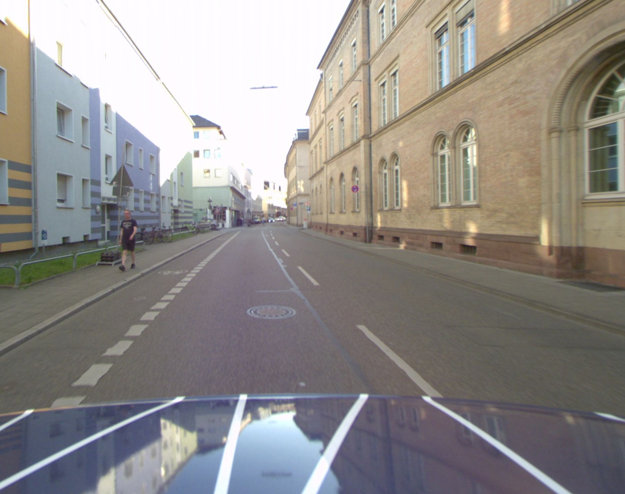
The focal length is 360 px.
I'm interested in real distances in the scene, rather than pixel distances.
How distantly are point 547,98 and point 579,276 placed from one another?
4101mm

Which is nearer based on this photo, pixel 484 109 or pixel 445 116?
pixel 484 109

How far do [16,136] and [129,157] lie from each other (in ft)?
34.3

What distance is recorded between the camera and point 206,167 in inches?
2028

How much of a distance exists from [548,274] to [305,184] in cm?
4617

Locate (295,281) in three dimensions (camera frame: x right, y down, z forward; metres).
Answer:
(-0.51, 0.81, 8.81)

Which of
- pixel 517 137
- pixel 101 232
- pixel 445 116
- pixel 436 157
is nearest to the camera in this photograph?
pixel 517 137

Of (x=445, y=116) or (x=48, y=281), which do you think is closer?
(x=48, y=281)

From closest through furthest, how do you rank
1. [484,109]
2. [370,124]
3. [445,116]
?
[484,109] → [445,116] → [370,124]

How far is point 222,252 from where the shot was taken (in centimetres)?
1667

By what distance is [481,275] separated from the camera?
10333mm

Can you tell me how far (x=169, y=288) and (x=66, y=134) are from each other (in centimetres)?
972

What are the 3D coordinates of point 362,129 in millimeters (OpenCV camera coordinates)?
(2614, -6634, 20469)

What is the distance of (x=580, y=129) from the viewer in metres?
8.98

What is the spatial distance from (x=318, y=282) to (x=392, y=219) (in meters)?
10.4

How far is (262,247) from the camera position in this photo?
18121mm

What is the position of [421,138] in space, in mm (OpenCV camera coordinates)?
(4170, -4387, 15123)

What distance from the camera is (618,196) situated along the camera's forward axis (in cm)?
856

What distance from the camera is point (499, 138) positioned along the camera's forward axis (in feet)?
35.8

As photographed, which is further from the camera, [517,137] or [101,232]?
[101,232]

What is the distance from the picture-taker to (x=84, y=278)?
8.57 metres

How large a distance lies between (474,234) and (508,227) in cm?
142

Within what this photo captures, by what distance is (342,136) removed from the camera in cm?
2552
